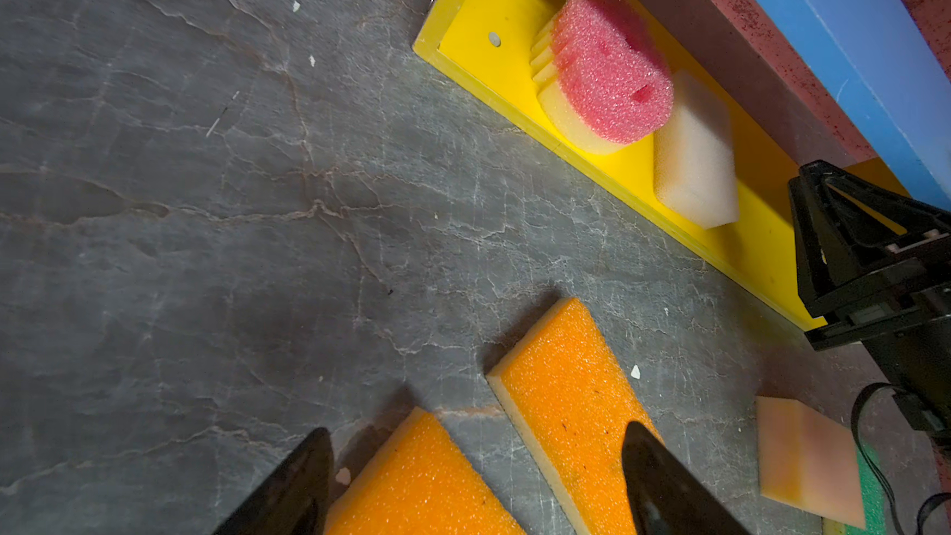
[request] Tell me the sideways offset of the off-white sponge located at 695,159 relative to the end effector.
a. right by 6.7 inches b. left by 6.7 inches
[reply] a.
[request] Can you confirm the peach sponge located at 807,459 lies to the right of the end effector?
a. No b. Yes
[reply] b.
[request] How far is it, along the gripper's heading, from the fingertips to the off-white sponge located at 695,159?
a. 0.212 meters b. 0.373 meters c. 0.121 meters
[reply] a.
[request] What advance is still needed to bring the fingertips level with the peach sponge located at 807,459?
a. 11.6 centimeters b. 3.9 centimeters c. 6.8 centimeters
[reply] a.
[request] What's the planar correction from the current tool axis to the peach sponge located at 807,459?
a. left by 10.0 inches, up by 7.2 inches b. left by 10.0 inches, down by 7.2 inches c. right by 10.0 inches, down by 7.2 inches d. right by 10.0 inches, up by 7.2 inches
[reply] c.
